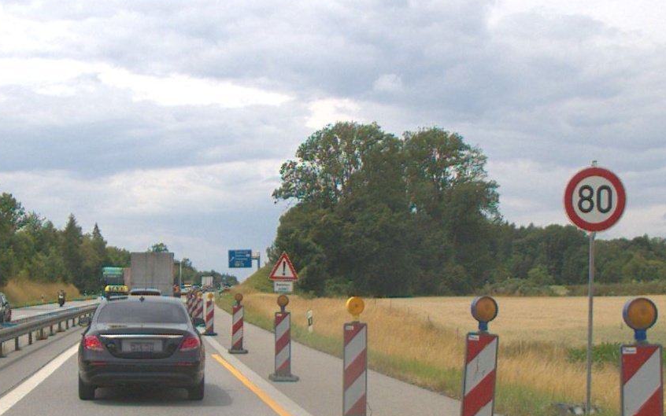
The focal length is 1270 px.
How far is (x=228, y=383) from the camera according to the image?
21.5 m

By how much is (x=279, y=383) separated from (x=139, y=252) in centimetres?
5362

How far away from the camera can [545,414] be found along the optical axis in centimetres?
1585

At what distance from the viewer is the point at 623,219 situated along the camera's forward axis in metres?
15.5

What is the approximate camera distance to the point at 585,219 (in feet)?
50.5

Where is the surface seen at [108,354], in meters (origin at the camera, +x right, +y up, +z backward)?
(-2.95, -1.83, -16.49)

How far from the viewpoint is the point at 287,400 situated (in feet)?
60.1

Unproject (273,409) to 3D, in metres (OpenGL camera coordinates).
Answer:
(-0.79, -2.57, -16.94)

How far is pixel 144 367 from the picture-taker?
16545mm

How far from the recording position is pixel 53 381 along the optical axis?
72.0 ft

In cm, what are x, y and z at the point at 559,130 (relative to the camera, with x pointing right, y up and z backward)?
(261, 84, -1534)

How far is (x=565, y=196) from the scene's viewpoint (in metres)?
15.4

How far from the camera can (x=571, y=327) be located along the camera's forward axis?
77.5 m
